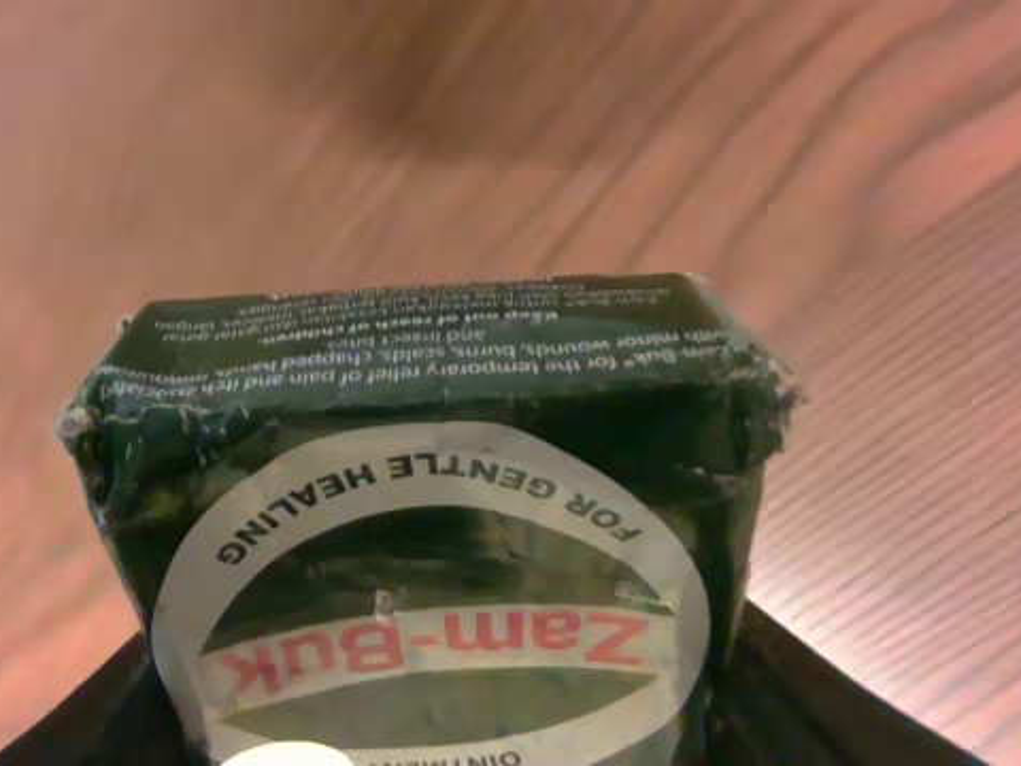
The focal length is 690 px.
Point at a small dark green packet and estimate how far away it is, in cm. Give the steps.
Pixel: (424, 477)
Opposite edges: (96, 520), (754, 520)
Apparent size = 754 - 96 = 658 px
True size ≈ 5.5 cm
Distance from the camera = focal length * true size / apparent size = 690 * 5.5 / 658 = 5.8 cm
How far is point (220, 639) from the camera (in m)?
0.061
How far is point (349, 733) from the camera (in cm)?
6.4
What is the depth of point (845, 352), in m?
0.194
